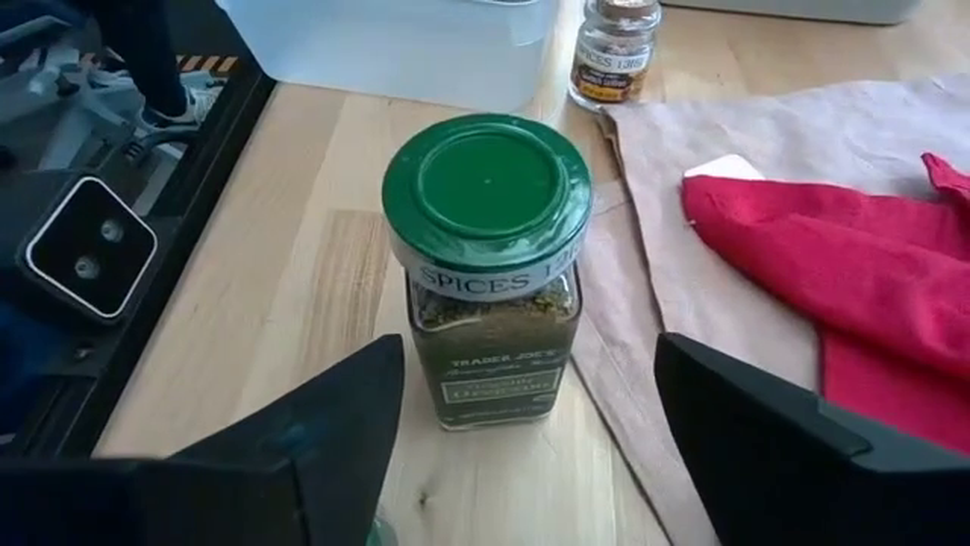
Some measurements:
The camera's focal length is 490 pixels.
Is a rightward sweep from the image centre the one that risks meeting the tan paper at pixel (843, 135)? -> Yes.
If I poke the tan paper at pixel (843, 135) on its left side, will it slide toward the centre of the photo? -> No.
